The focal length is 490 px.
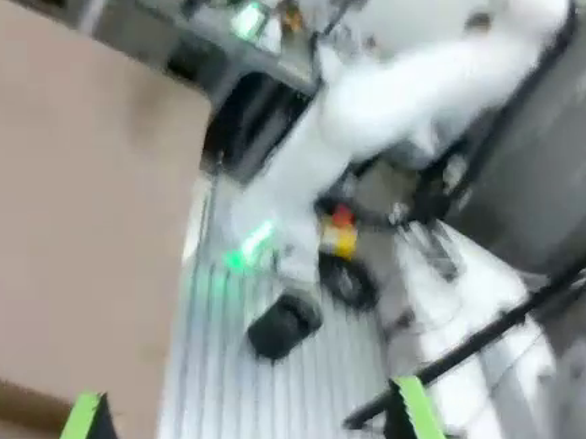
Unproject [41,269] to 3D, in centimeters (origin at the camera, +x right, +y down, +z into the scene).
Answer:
(-27.1, 5.1, 47.8)

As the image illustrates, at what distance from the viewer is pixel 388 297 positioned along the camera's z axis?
109.1 centimetres

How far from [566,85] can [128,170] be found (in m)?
2.657

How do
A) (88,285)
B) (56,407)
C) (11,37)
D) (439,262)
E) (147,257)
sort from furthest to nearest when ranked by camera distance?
(439,262), (11,37), (147,257), (88,285), (56,407)

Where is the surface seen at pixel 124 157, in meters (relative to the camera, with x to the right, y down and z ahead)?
(-0.247, -0.095, 0.694)

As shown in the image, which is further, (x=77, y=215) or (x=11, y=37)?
(x=11, y=37)

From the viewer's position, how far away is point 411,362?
3.003 feet

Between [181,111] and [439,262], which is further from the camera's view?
[439,262]

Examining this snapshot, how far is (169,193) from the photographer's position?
27.63 inches

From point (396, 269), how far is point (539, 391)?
476 mm

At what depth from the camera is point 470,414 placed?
832 millimetres

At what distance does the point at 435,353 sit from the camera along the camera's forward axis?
0.931m

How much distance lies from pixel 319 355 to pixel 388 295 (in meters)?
0.297

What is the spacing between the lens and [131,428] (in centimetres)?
42.2

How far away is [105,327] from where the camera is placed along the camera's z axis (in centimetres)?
48.3

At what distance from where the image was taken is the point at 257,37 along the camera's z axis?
8.302 ft

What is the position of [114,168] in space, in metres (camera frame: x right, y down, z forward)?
(-0.253, -0.076, 0.664)

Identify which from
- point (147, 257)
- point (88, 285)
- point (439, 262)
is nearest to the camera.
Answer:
point (88, 285)

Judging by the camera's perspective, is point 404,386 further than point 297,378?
No

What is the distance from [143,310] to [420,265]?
0.804 meters

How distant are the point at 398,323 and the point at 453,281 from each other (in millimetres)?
279

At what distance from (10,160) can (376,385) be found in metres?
0.741

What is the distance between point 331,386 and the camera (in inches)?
32.59
